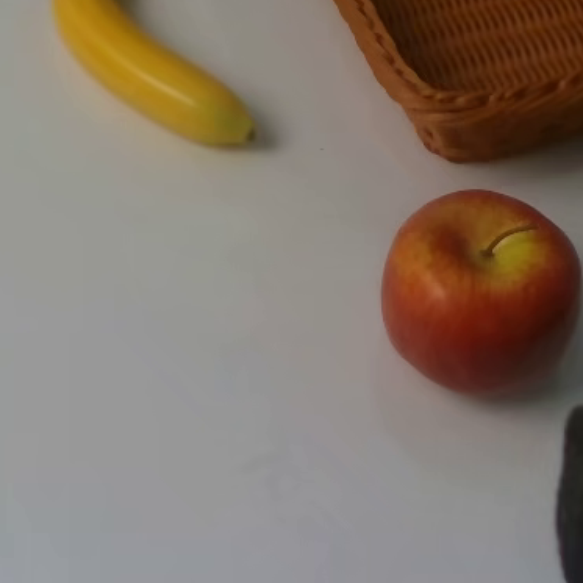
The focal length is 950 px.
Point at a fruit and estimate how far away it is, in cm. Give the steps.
Position in the image: (483, 277)
Opposite edges: (386, 261), (574, 324)
Size in pixels = sqrt((574 - 386)^2 + (324 - 261)^2) = 198 px
Actual size ≈ 7.2 cm
Depth = focal length * actual size / size in pixels = 950 * 7.2 / 198 = 34.5 cm
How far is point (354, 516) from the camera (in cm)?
36.9
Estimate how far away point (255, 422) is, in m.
0.396
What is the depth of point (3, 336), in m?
0.428
